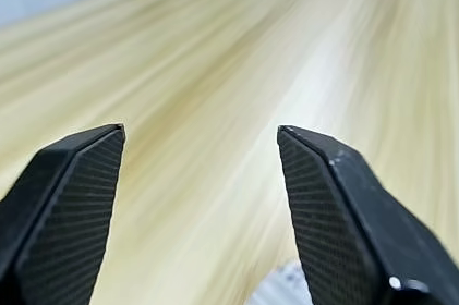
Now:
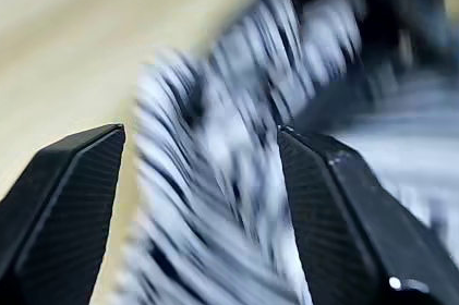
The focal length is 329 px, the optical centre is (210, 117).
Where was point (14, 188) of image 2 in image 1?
on the gripper
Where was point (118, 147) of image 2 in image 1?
on the gripper
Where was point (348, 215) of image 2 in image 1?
on the gripper
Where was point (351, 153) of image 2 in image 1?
on the gripper
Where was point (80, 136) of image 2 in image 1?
on the gripper
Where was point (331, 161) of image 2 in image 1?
on the gripper
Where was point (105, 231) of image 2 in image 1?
on the gripper
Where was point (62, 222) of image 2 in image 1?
on the gripper
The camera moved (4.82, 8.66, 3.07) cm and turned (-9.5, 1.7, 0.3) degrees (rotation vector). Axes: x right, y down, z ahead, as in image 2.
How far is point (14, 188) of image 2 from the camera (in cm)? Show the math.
In image 1: it moves with the camera, so can't triangulate
Depth: about 6.2 cm
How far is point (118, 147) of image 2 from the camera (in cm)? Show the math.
In image 1: it moves with the camera, so can't triangulate
Depth: about 9.7 cm
